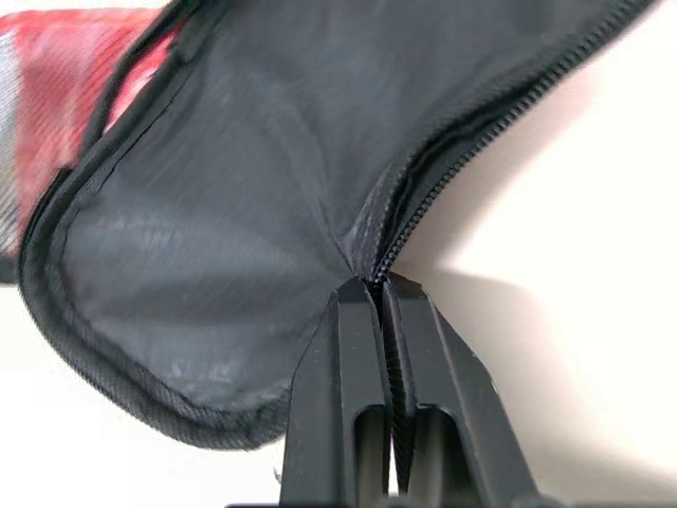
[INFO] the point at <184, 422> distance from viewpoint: 5 in.
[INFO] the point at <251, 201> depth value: 5 in.
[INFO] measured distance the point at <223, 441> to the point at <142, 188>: 4 in.
